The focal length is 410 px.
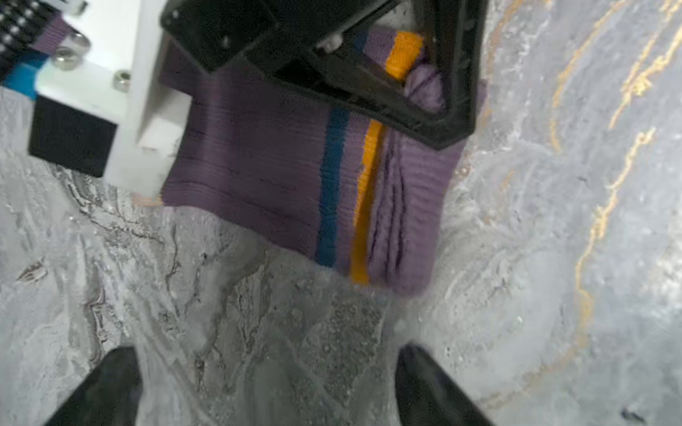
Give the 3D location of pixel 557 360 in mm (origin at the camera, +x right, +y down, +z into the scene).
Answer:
(77, 48, 179)

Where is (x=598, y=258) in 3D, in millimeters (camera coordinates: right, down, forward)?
(85, 12, 162)

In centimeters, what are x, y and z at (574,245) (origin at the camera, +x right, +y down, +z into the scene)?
(7.9, 0.9, 16.3)

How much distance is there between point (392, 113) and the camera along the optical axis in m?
0.136

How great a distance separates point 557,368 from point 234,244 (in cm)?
14.6

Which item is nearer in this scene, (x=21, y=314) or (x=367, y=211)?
(x=367, y=211)

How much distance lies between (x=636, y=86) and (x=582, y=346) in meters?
0.087

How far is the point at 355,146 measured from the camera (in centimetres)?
17.1

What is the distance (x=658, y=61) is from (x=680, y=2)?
0.016 metres

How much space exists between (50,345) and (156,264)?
0.171 m

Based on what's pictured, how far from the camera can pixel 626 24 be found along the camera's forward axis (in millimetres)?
136

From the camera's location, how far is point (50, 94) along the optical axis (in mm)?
103

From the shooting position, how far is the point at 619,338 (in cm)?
16.9

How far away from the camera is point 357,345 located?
0.691 ft

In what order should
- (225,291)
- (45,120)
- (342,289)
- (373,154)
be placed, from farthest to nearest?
(225,291) > (342,289) > (373,154) > (45,120)

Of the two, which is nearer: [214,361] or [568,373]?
[568,373]

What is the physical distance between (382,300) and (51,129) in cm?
14.8

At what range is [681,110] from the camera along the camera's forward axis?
14.0cm

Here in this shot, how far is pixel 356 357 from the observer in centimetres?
21.3

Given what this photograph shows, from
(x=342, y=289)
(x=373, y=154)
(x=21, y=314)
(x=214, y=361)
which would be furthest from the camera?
(x=21, y=314)

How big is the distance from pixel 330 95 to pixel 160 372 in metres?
0.241

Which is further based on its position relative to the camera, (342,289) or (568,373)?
(342,289)

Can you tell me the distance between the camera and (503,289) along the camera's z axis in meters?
0.177
